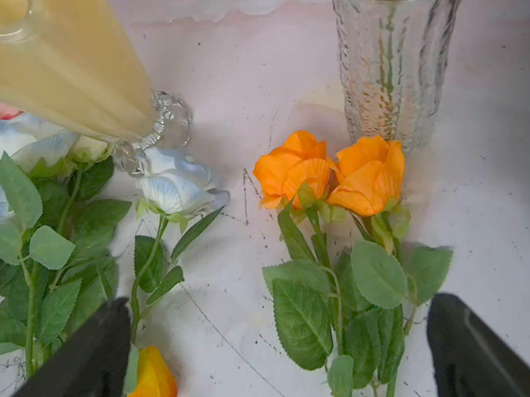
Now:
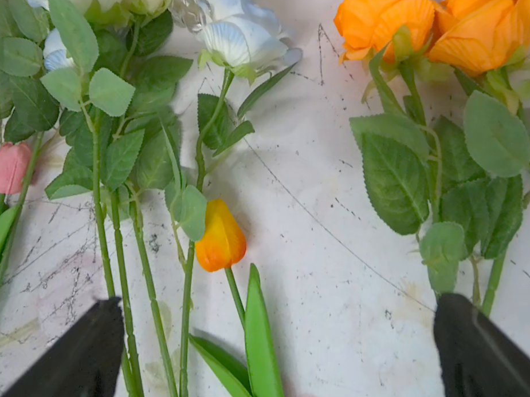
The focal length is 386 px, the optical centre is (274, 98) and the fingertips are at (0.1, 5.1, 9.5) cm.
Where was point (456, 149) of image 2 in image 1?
[355, 282]
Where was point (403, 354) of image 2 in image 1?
out of view
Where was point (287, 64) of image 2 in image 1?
[216, 207]
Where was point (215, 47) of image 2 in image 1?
[151, 197]
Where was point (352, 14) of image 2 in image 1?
[267, 169]
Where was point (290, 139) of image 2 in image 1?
[219, 277]
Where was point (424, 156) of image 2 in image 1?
[326, 294]
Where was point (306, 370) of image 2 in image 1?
out of view
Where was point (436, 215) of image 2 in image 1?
[340, 346]
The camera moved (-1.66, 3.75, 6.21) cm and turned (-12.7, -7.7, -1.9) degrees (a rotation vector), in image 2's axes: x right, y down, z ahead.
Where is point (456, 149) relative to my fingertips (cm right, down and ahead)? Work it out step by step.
Match in image 1: (355, 282)
Lens distortion: small
With the camera's turn undone = (355, 282) rotated by (12.7, 7.7, 1.9) degrees = (398, 193)
Shift in x = 398 − 456 = -58 px
Pixels from centre = 398 − 274 = 124 px
Depth = (focal length × move right − pixels from centre × move ahead) / shift = (386 × (-1.66) − 124 × 6.21) / (-58) = (-640.76 − 770.04) / (-58) = -1410.8 / (-58) = 24.3 cm
Right of the camera ≈ 11.5 cm
Down from the camera ≈ 3.0 cm
From the fingertips = (right, down, depth) − fingertips = (11.5, 3.0, 24.3) − (0.1, 5.1, 9.5) = (11.4, -2.1, 14.8) cm
Between the fingers? no
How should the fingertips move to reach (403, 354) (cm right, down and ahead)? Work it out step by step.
Match in image 1: out of view, so can't triangulate
Depth ≈ 23.4 cm
Right of the camera ≈ 7.8 cm
Down from the camera ≈ 14.6 cm
From the fingertips = (right, down, depth) − fingertips = (7.8, 14.6, 23.4) − (0.1, 5.1, 9.5) = (7.7, 9.5, 13.9) cm
Between the fingers? no
